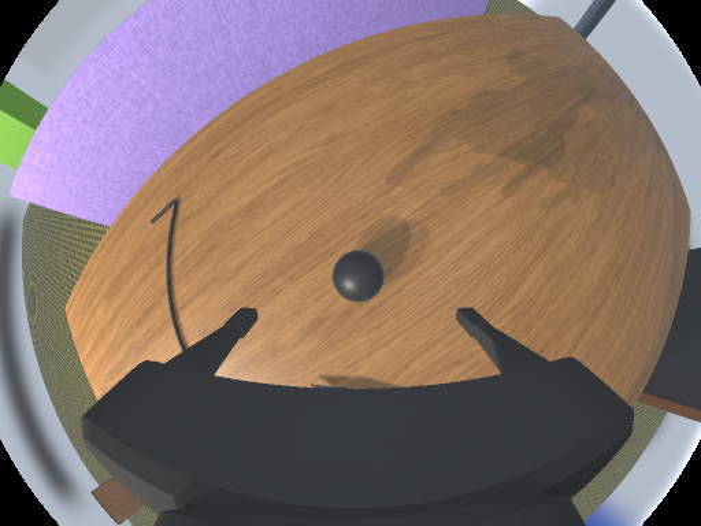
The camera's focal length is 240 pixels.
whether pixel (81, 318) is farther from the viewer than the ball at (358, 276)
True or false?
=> true
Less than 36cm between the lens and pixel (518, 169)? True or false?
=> true
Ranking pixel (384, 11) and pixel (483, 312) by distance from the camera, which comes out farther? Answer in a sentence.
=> Between pixel (384, 11) and pixel (483, 312), the more distant from the lens is pixel (384, 11).
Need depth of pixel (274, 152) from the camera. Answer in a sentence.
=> Pixel (274, 152) appears at a camera distance of 23.8cm.
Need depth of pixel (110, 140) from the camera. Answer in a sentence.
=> The z-distance from the camera to pixel (110, 140) is 30.7cm.
